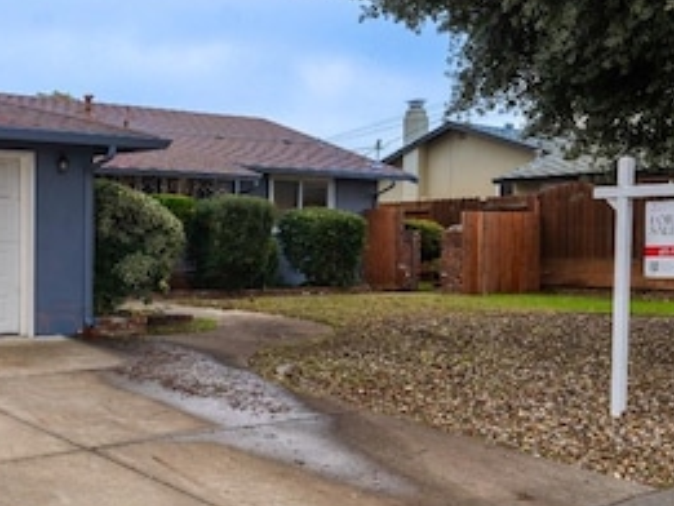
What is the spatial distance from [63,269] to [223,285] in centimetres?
700

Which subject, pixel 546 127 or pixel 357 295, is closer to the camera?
pixel 546 127

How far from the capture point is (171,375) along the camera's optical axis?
29.9ft

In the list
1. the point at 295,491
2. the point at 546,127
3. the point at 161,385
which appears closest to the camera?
the point at 295,491

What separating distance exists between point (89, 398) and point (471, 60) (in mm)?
5592

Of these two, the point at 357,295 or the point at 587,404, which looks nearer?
the point at 587,404

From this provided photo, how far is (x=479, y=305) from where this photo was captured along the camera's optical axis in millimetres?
17379

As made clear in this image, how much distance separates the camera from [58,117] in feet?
38.1

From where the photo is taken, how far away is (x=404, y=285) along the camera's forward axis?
20869 millimetres

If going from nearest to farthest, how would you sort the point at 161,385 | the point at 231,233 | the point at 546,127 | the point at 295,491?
the point at 295,491 < the point at 161,385 < the point at 546,127 < the point at 231,233

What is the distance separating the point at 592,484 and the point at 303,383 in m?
3.24

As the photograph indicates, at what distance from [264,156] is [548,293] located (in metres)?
6.90

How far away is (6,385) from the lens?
807 centimetres

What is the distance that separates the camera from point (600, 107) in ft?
32.8

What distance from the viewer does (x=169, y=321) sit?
12.5 metres

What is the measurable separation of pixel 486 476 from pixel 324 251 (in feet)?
43.6

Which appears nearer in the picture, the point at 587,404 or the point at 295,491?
the point at 295,491

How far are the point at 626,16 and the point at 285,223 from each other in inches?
451

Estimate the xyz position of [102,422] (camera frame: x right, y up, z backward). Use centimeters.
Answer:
(-173, -125, -705)

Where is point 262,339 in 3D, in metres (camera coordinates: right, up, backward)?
(-0.92, -1.05, -11.88)

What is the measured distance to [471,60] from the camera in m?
10.8

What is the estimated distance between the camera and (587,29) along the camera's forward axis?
8848 mm

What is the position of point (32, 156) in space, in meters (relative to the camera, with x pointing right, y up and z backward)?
(-3.51, 1.12, -10.94)
